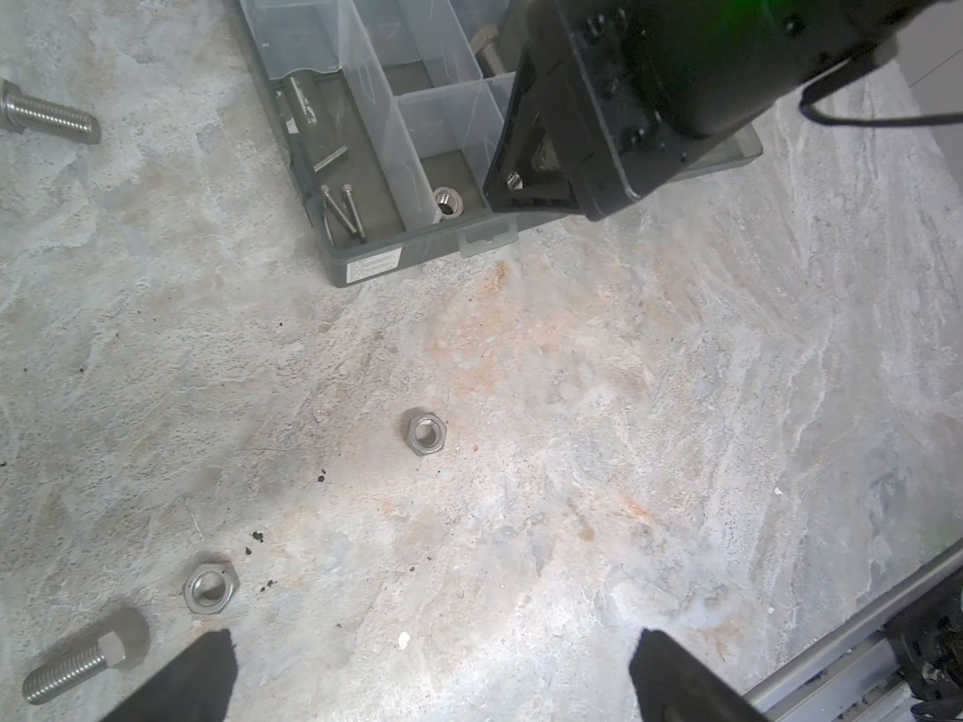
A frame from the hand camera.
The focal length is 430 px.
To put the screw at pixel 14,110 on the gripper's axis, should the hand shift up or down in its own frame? For pointing at the screw at pixel 14,110, the required vertical shift in the end effector's frame is up.
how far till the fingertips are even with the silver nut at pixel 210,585 About 11 cm along the axis.
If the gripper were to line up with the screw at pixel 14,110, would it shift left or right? I'm going with left.
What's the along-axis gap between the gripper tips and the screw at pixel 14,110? 24 cm along the approach axis.
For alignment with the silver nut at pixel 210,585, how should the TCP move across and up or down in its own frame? Move the gripper 12 cm to the left and 10 cm down.
